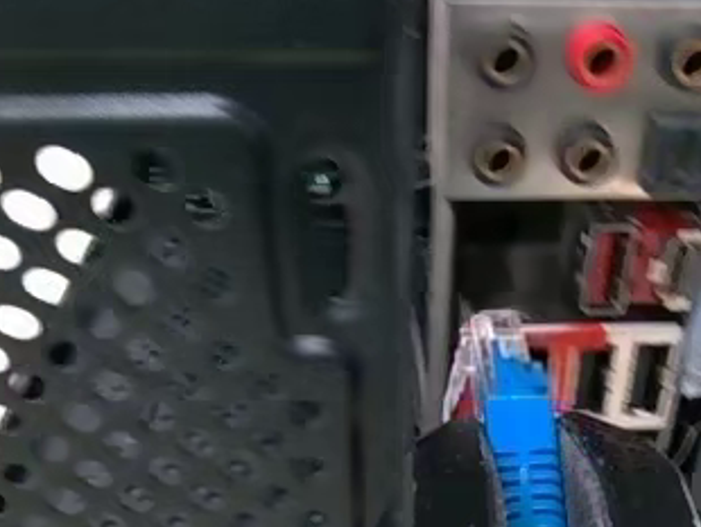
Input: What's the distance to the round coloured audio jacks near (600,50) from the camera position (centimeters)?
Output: 11.6
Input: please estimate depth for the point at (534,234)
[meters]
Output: 0.136
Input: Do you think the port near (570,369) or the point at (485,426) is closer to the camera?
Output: point at (485,426)
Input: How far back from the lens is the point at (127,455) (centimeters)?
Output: 13.4
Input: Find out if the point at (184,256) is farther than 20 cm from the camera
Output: no
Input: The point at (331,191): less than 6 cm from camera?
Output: no
